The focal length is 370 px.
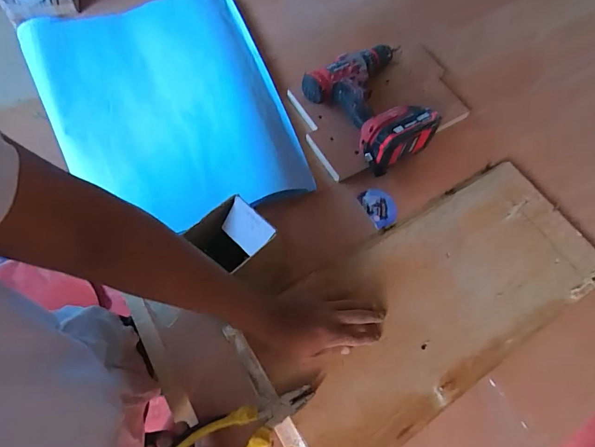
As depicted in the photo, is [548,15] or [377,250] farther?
[548,15]

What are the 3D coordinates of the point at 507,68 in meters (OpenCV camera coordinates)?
(0.411, -0.301, 0.728)

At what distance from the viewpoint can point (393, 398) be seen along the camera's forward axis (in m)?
0.478

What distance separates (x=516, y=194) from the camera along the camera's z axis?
608mm

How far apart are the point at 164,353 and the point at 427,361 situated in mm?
361

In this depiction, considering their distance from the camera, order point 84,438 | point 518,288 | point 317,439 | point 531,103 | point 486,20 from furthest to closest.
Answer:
point 486,20, point 531,103, point 518,288, point 317,439, point 84,438

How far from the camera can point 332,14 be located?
858 millimetres

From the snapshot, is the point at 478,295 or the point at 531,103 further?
the point at 531,103

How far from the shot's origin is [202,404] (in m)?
0.503

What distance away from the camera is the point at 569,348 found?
557 mm

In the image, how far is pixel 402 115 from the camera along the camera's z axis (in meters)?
0.575

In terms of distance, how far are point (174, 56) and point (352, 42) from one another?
406 millimetres

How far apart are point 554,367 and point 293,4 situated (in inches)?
33.79

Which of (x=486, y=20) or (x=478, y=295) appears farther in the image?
(x=486, y=20)

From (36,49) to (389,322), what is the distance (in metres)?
0.865

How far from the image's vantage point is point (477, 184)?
61.6 cm

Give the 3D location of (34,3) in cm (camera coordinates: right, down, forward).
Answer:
(-50.2, -42.0, 72.6)

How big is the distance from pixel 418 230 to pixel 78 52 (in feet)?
2.566

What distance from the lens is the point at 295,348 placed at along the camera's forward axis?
473 millimetres

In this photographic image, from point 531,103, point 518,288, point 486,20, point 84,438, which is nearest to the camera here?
point 84,438

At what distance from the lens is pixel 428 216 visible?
1.971ft

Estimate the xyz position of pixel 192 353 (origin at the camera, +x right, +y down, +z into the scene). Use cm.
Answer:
(-14.6, 18.1, 52.0)

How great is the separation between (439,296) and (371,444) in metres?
0.224
